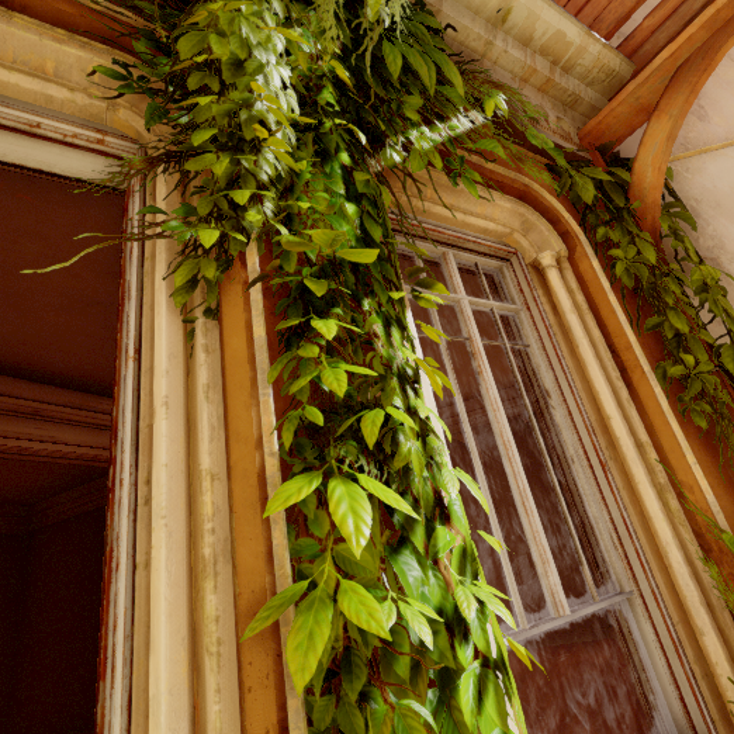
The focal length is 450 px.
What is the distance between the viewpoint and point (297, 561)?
1095mm

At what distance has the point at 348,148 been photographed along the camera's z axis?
5.93 ft

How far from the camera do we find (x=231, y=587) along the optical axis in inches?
43.9

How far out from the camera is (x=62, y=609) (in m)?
7.92

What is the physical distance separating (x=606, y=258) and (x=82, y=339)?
14.3 feet

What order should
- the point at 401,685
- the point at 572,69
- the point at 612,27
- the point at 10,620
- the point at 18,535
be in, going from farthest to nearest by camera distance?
the point at 18,535 → the point at 10,620 → the point at 612,27 → the point at 572,69 → the point at 401,685

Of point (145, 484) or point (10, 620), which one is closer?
point (145, 484)

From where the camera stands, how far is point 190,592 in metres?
1.12

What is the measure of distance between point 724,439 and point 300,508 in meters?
2.54

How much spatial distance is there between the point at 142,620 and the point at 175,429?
466 millimetres

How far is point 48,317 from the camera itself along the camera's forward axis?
3710 millimetres

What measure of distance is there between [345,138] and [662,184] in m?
2.31

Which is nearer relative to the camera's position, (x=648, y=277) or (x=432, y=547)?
(x=432, y=547)

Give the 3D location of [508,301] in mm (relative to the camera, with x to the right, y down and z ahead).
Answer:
(910, -427, 2887)

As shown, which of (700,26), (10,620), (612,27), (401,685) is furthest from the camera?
(10,620)

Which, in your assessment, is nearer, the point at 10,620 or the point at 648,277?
the point at 648,277

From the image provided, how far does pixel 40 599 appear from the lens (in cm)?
829

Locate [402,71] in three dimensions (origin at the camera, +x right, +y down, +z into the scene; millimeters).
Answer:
(180, -1494, 2217)

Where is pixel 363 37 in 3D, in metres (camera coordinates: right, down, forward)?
(-0.02, -1.60, 2.12)

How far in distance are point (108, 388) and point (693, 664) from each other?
544 centimetres

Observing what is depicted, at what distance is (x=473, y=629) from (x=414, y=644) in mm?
284

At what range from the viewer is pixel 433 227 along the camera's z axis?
254 centimetres

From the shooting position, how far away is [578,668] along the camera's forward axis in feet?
17.6
